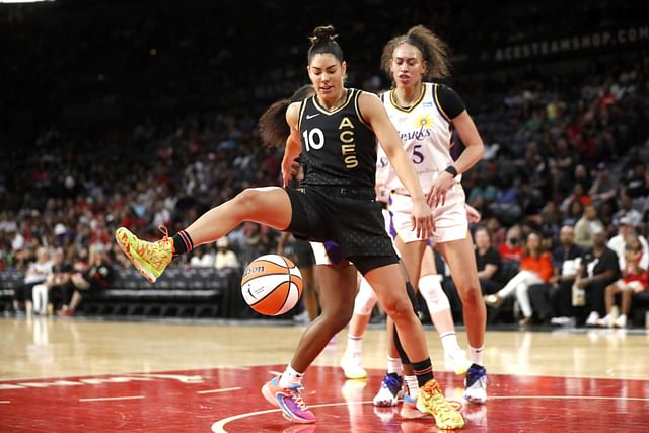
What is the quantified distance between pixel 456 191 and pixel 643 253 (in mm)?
7671

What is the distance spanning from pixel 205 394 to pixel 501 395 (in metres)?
1.83

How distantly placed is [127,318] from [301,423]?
13689mm

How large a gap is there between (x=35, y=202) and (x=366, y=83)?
10.4m

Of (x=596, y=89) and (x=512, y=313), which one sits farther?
(x=596, y=89)

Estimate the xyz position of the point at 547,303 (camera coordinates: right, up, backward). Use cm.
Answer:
(301, -118, -1347)

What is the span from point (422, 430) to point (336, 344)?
6.24 m

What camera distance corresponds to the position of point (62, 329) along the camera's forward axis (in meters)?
15.0

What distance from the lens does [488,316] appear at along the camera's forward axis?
14.0 m

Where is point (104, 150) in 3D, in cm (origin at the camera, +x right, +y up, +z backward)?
(-664, 199, -3019)

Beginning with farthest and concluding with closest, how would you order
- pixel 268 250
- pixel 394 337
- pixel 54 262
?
pixel 54 262
pixel 268 250
pixel 394 337

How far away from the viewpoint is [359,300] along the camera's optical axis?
7367 mm

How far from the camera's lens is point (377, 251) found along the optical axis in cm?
491

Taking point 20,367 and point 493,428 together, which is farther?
point 20,367

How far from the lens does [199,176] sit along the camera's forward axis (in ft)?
80.9

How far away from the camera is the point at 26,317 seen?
63.3 feet

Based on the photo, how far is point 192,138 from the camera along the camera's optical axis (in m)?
27.6

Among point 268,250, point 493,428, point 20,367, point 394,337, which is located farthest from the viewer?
point 268,250

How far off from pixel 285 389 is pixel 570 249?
30.1 feet

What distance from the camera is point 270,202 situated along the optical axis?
189 inches

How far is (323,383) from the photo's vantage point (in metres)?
6.86

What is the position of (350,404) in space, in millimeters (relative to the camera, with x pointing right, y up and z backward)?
(149, -1080, -5742)
